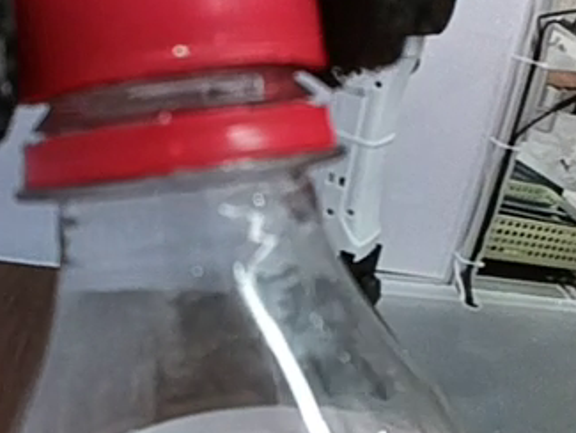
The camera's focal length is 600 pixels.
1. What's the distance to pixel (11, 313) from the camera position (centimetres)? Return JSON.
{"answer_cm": 58.0}
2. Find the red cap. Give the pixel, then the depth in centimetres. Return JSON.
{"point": [169, 2], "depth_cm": 5.3}
